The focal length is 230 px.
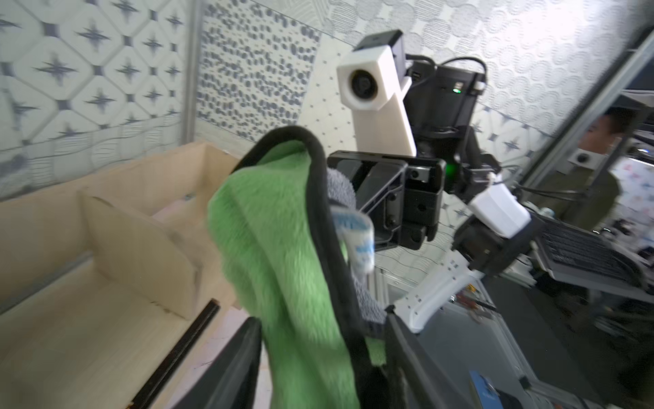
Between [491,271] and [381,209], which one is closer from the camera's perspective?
[381,209]

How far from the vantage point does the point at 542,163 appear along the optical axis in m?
0.65

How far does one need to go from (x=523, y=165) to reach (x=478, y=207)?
1.637ft

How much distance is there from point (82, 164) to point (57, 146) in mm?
61

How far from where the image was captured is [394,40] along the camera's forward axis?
147 mm

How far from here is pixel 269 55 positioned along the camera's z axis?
652 mm

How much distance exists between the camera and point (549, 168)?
641 millimetres

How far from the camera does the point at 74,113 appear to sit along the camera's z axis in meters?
0.44

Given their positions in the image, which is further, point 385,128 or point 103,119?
point 103,119

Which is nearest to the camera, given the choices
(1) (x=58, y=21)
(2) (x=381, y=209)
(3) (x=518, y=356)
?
(2) (x=381, y=209)

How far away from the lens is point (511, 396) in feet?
1.96

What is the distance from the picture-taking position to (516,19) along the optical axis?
21.01 inches

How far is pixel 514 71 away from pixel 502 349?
0.78 metres

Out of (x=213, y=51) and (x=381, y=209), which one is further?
(x=213, y=51)

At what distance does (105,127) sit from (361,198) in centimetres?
63.1

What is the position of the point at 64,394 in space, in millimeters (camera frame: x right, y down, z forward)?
(-232, 164, 205)

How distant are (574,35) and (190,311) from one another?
0.93 metres

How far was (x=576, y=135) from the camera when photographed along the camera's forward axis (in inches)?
23.69

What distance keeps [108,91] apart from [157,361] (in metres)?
0.52

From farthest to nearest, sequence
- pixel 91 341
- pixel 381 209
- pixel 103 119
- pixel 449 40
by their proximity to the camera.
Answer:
pixel 449 40 > pixel 103 119 > pixel 91 341 > pixel 381 209

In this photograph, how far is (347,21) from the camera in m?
0.59

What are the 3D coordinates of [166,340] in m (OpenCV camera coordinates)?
(-0.185, 0.155, 0.270)

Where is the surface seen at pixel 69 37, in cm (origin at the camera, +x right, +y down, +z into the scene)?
(-43.4, -26.0, 39.1)
